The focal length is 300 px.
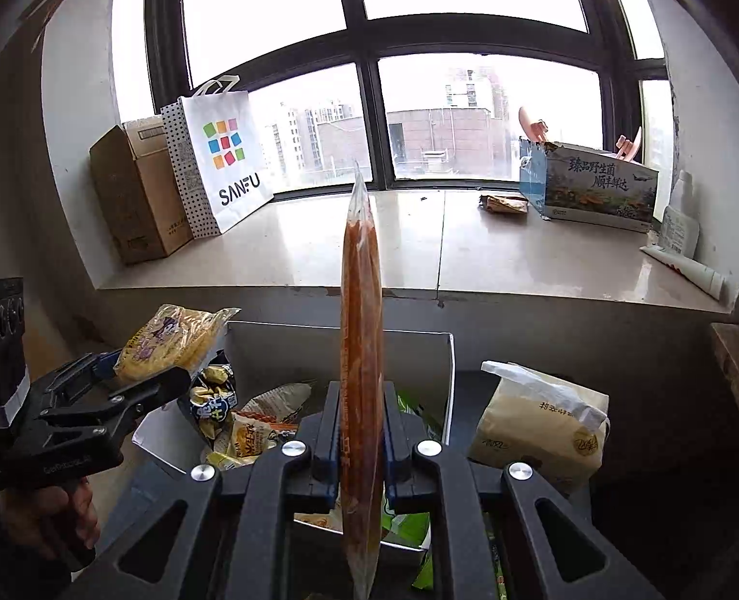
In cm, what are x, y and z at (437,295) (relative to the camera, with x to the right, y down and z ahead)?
(8.0, -0.5, 34.8)

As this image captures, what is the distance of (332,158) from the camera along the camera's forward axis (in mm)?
851

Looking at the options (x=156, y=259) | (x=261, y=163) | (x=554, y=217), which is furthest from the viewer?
(x=261, y=163)

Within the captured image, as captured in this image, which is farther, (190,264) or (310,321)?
(190,264)

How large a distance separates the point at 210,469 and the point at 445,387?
292 millimetres

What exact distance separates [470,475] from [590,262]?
448mm

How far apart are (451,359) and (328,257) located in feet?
0.87

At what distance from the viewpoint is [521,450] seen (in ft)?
0.74

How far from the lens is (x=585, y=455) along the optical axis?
186mm

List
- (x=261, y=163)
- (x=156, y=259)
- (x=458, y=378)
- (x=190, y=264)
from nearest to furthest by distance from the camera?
1. (x=458, y=378)
2. (x=190, y=264)
3. (x=156, y=259)
4. (x=261, y=163)

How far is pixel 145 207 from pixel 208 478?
30.61 inches

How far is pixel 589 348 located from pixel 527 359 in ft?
0.31

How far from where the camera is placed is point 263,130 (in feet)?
2.72

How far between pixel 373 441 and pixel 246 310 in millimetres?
415

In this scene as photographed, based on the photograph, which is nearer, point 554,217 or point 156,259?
point 554,217

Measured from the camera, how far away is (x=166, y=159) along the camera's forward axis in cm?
58.0

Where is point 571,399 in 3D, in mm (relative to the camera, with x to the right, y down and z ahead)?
(160, 75, 186)

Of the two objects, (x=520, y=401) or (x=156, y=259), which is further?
(x=156, y=259)

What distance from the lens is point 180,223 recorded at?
669mm

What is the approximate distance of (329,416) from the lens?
89mm

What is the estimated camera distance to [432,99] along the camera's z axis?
26.62 inches

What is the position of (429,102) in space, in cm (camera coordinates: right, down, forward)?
(17.2, -55.0, 68.4)

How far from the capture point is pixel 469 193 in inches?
27.80
